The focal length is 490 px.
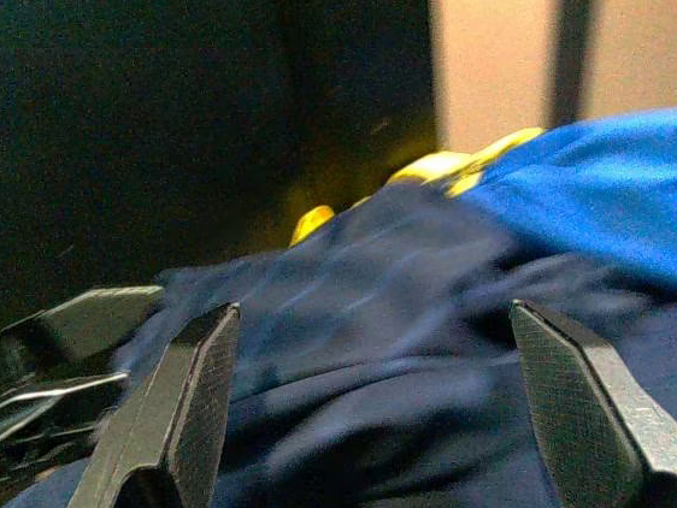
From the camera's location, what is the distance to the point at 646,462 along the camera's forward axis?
0.221 ft

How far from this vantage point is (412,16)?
0.390 m

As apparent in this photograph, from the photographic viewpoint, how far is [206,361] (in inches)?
3.41

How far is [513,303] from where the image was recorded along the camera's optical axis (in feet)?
0.372

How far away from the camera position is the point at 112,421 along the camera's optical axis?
0.072 m

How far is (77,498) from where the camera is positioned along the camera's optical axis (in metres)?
0.062

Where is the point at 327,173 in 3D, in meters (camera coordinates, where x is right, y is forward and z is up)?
(-0.010, 0.417, 0.068)

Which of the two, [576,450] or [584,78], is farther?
[584,78]

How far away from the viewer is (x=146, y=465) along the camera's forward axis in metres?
0.065

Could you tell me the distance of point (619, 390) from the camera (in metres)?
0.078

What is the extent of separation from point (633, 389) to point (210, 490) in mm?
73

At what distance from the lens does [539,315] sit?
103 mm

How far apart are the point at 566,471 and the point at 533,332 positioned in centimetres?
2.7

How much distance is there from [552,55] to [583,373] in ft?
2.638

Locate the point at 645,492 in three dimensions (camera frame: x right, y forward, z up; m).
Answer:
(0.042, 0.068, -0.033)

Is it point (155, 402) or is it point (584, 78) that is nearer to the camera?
point (155, 402)

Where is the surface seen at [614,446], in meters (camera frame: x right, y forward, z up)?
(0.040, 0.072, -0.028)
